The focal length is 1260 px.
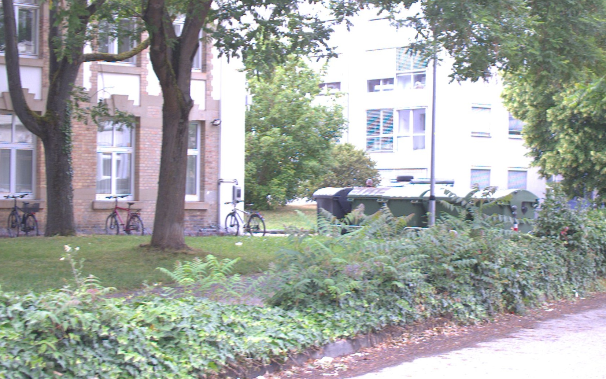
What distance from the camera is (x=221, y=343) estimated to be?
324 inches

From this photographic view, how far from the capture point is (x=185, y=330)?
8276mm

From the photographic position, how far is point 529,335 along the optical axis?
497 inches

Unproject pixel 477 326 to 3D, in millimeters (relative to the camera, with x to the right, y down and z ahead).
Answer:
(1739, 1359, 12552)

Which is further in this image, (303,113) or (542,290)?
(303,113)

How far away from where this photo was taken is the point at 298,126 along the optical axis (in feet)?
169

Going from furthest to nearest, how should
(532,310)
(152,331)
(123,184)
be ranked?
(123,184) → (532,310) → (152,331)

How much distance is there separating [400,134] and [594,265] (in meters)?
47.0

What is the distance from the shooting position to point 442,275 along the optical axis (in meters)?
12.9

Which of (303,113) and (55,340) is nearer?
(55,340)

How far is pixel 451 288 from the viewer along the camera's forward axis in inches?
507

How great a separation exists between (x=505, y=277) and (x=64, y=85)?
50.2 ft

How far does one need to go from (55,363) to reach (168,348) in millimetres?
1202

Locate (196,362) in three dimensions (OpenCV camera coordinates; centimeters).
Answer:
(-68, 110, 806)

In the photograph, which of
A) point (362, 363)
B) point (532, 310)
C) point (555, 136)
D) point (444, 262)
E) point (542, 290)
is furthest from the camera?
point (555, 136)

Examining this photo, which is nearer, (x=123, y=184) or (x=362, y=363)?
(x=362, y=363)

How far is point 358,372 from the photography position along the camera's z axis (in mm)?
9671

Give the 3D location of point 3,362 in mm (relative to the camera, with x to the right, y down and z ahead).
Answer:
(-1624, 932, 6805)

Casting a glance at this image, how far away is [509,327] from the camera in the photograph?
13347 mm

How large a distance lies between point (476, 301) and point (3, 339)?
699cm

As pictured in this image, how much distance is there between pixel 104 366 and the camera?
7.31 m

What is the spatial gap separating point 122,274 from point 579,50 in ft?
21.2

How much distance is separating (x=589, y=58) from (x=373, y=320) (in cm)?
686
